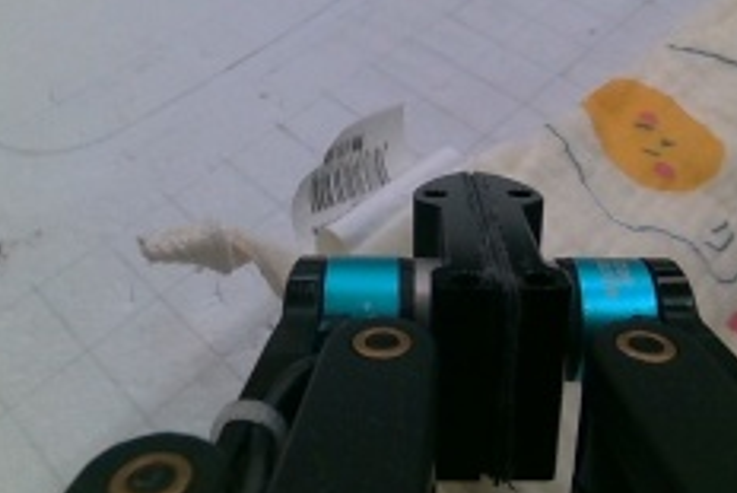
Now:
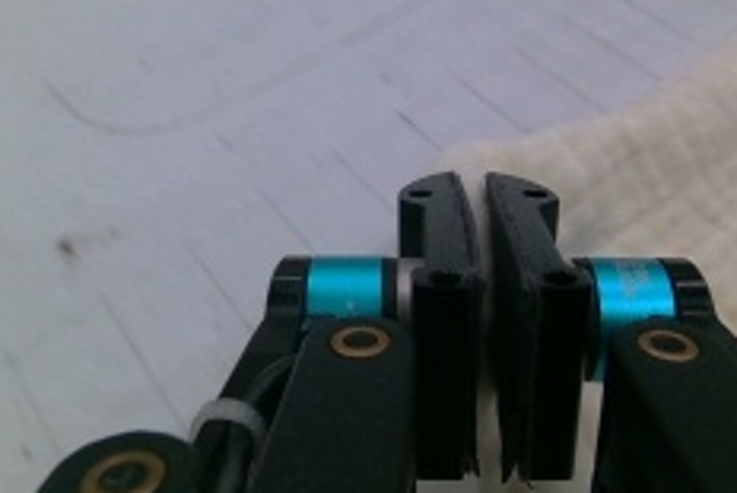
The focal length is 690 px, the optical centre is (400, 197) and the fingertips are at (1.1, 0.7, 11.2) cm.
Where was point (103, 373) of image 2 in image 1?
[39, 345]
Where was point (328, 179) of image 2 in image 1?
[221, 181]
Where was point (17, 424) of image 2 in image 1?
out of view
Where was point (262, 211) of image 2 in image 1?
[166, 209]
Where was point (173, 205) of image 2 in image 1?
[88, 209]
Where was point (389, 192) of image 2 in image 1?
[273, 188]
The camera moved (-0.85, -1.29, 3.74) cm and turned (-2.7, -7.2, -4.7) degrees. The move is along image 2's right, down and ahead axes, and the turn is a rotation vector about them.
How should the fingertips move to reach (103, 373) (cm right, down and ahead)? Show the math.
In image 1: (39, 345)
Lens distortion: small
Corrected for the turn = (39, 345) rotated by (2.7, 7.2, 4.7) degrees = (137, 279)
Disparity in y = 279 − 373 = -94 px
Pixels from centre = 279 − 197 = 82 px
Depth = (focal length × move down − pixels from centre × move ahead) / disparity = (690 × (-1.29) − 82 × 3.74) / (-94) = (-890.1 − 306.68) / (-94) = -1196.78 / (-94) = 12.7 cm
Right of the camera = (x − centre x) × depth / focal length = (103 − 400) × 12.7 / 690 = -5.5 cm
Down from the camera = (y − centre y) × depth / focal length = (373 − 197) × 12.7 / 690 = 3.2 cm
Offset = (right, down, depth) − fingertips = (-5.5, 3.2, 12.7) − (1.1, 0.7, 11.2) = (-6.6, 2.5, 1.5) cm
Between the fingers? no
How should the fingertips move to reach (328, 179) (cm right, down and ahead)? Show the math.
In image 1: (221, 181)
Lens distortion: small
Corrected for the turn = (221, 181) rotated by (2.7, 7.2, 4.7) degrees = (314, 138)
Disparity in y = 138 − 179 = -41 px
Pixels from centre = 138 − 197 = -59 px
Depth = (focal length × move down − pixels from centre × move ahead) / disparity = (690 × (-1.29) − (-59) × 3.74) / (-41) = (-890.1 − (-220.66)) / (-41) = -669.44 / (-41) = 16.3 cm
Right of the camera = (x − centre x) × depth / focal length = (328 − 400) × 16.3 / 690 = -1.7 cm
Down from the camera = (y − centre y) × depth / focal length = (179 − 197) × 16.3 / 690 = -0.4 cm
Offset = (right, down, depth) − fingertips = (-1.7, -0.4, 16.3) − (1.1, 0.7, 11.2) = (-2.8, -1.1, 5.1) cm
Between the fingers? no
